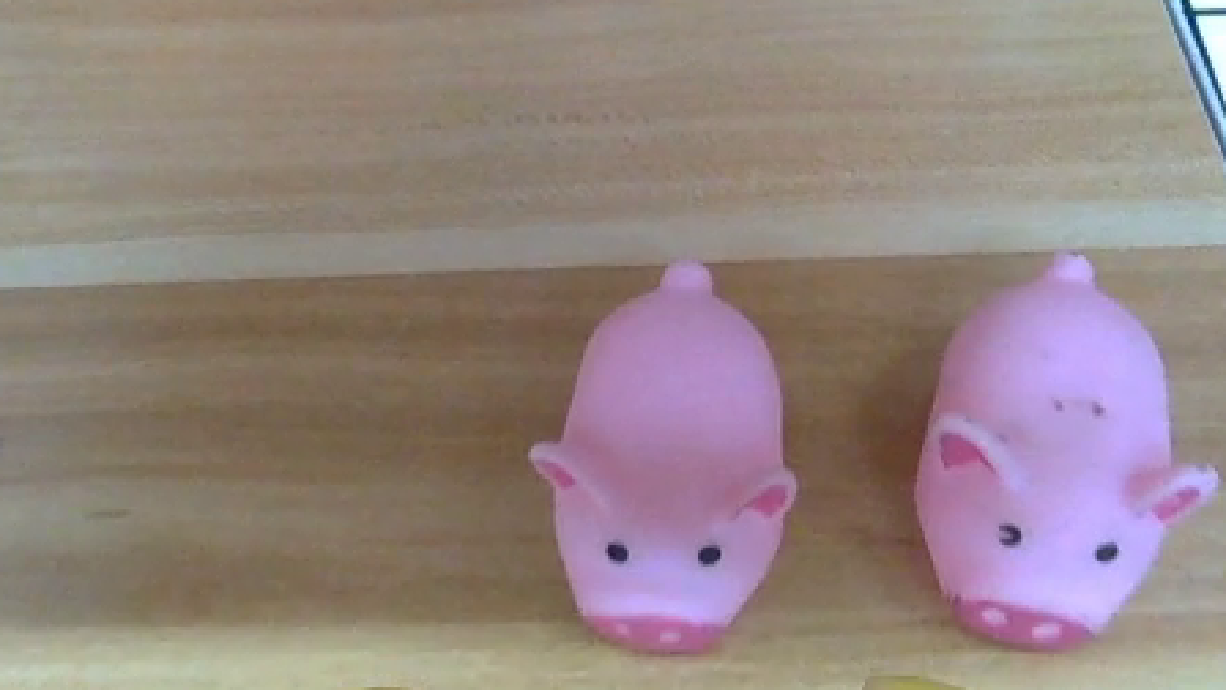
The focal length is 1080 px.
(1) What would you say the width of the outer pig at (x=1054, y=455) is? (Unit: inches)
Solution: Approximately 1.4 in.
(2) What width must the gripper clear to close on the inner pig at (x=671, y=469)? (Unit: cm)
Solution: Probably around 3.1 cm.
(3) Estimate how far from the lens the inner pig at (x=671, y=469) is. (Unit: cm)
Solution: Roughly 13.4 cm from the viewpoint.
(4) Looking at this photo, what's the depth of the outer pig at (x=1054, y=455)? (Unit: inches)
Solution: About 5.1 in.
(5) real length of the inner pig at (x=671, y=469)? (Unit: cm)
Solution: I'd guess 4.5 cm.
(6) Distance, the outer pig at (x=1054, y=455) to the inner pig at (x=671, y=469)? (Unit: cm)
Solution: ~4.6 cm
